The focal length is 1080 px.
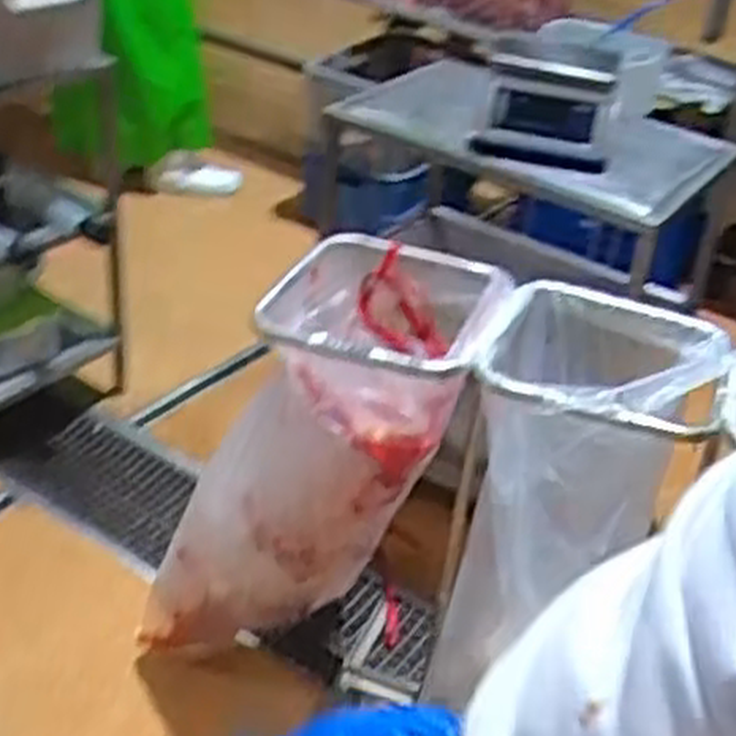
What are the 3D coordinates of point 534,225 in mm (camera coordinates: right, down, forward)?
(445, -382, 2885)

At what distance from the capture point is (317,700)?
1.830 meters

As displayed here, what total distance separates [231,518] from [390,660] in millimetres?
526

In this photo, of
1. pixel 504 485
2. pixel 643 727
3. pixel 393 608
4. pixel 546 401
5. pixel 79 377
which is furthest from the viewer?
pixel 79 377

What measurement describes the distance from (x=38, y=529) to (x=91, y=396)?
1.156ft

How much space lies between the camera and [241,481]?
1619 millimetres

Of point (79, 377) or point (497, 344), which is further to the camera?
point (79, 377)

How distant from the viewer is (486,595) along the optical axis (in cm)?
156.4

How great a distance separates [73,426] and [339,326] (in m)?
0.957

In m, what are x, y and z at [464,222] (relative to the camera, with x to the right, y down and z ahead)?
(0.207, -0.312, 2.310)

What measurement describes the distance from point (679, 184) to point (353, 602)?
0.964 metres

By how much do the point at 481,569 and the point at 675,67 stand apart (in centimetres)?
167.8

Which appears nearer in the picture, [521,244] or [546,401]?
[546,401]

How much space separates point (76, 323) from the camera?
2.154m

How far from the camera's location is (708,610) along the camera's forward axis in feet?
0.807

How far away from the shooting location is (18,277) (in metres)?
2.057

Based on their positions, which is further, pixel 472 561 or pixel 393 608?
pixel 393 608

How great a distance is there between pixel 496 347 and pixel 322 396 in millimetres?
255

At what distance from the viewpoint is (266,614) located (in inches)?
69.56

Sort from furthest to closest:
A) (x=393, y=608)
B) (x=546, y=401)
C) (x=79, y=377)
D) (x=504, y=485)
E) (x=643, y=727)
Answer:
(x=79, y=377) → (x=393, y=608) → (x=504, y=485) → (x=546, y=401) → (x=643, y=727)

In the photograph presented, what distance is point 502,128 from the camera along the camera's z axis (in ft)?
5.653

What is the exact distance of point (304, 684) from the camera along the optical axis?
1.839 meters

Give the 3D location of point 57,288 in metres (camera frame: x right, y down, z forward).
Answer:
(-0.657, -0.168, 2.316)
